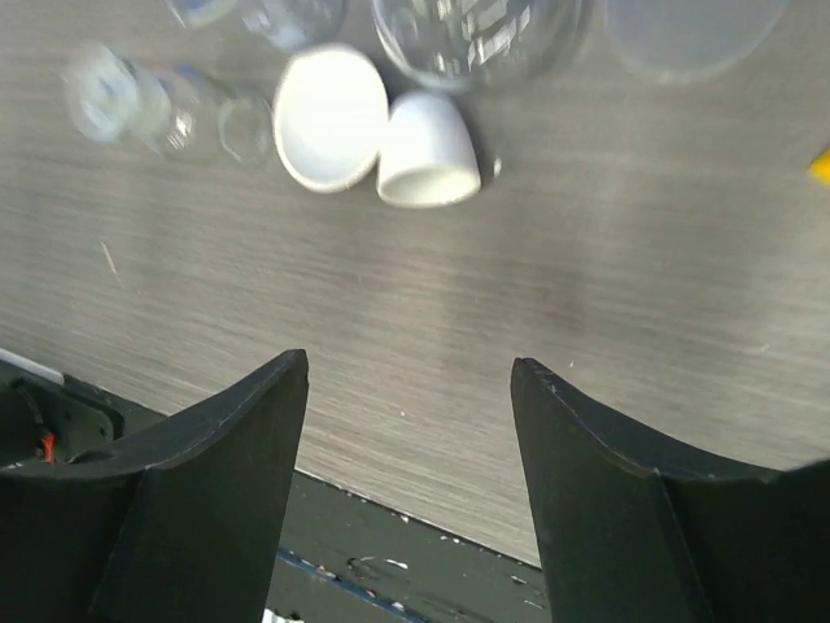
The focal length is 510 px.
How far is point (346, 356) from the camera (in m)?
0.283
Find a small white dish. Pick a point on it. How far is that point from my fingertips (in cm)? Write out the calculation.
Where the fingertips would meet: pixel (407, 372), depth: about 14.9 cm
Small white dish: pixel (330, 103), depth: about 24.6 cm
Forward = object depth - fingertip depth = 24.6 - 14.9 = 9.7 cm
Right of the fingertips: about -4.0 cm
Down from the fingertips: about -11.9 cm
Total distance = sqrt(forward^2 + right^2 + down^2) = sqrt(9.7^2 + (-4.0)^2 + (-11.9)^2) = 15.9 cm
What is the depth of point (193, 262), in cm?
32.1
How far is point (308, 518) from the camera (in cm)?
31.1
